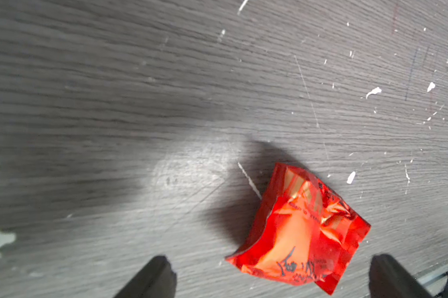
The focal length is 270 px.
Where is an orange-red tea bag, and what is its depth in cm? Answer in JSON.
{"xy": [309, 232], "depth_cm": 13.8}
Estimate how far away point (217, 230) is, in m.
0.14
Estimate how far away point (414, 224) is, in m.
0.27
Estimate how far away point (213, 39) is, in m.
0.12
